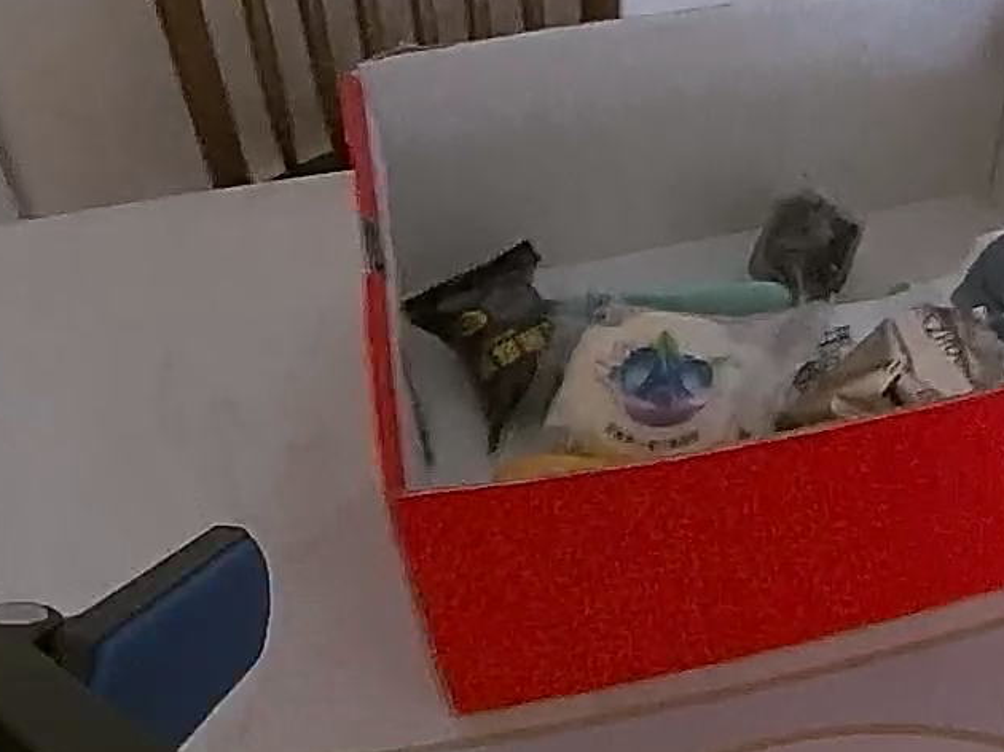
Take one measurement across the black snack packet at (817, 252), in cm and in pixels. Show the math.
Physical size ≈ 3.8 cm
Opposite edges: (765, 223), (850, 271)
Apparent size = sqrt((850 - 765)^2 + (271 - 223)^2) = 98 px
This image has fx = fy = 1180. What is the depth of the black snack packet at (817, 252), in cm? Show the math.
Depth = focal length * physical size / apparent size = 1180 * 3.8 / 98 = 45.8 cm
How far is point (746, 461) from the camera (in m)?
0.285
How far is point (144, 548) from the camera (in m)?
0.384
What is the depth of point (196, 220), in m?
0.536
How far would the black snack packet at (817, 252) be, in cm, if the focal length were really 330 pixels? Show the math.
Depth = focal length * physical size / apparent size = 330 * 3.8 / 98 = 12.8 cm
